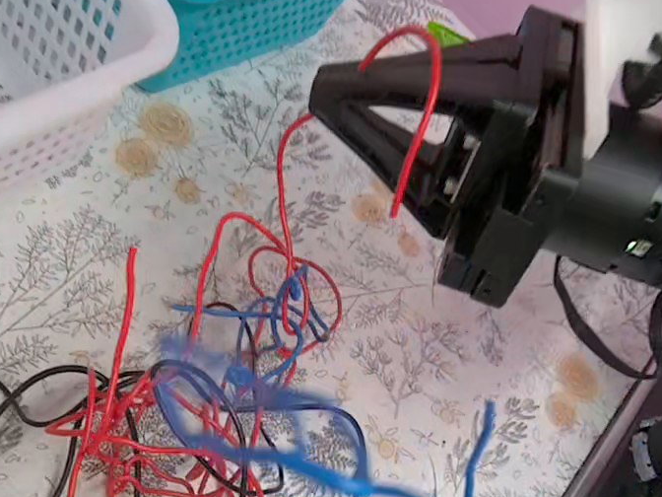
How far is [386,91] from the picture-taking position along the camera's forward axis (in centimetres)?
26.9

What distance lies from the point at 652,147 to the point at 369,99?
10.1cm

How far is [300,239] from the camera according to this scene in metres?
0.47

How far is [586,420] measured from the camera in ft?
1.59

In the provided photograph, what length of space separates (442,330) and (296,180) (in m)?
0.15

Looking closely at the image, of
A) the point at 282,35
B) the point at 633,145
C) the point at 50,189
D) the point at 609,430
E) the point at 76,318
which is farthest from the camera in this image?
the point at 282,35

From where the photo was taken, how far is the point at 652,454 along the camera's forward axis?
45.4cm

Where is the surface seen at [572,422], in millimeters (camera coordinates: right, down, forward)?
(173, 120, 478)

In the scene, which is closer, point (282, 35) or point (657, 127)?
point (657, 127)

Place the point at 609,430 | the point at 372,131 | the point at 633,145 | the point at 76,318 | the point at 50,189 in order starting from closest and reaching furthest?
the point at 633,145, the point at 372,131, the point at 76,318, the point at 50,189, the point at 609,430

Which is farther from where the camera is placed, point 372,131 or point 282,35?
point 282,35

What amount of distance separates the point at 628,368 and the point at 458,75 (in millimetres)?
359

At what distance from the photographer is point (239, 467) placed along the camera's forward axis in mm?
351

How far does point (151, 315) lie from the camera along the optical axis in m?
0.39

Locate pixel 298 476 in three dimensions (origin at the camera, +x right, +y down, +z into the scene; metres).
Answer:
(-0.019, 0.124, 0.365)

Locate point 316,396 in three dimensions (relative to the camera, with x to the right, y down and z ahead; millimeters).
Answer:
(-10, 87, 400)

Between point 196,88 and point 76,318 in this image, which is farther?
point 196,88

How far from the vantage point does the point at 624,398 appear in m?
0.52

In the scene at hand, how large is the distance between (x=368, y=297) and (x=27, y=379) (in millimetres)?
229

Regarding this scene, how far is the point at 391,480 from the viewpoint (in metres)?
0.39

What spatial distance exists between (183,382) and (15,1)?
0.24 m

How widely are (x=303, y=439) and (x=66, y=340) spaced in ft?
0.48

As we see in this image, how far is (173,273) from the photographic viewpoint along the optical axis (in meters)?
0.41
